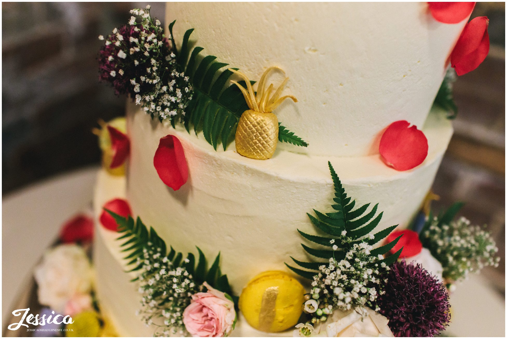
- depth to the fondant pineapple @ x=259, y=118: 30.9 cm
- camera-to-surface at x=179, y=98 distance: 32.7 cm
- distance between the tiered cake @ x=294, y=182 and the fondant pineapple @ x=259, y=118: 5.0 cm
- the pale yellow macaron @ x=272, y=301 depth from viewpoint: 33.5 cm
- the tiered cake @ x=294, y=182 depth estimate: 31.2 cm
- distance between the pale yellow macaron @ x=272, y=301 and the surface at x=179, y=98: 16.2 cm
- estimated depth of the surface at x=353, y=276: 32.4 cm
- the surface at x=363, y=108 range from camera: 31.9 cm
